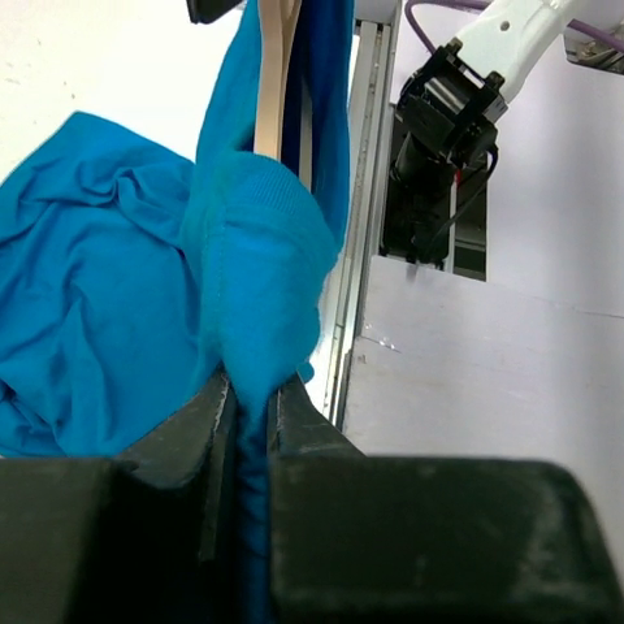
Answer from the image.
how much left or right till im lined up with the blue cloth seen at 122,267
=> 14.2 centimetres left or so.
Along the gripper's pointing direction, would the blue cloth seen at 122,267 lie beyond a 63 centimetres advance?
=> Nope.
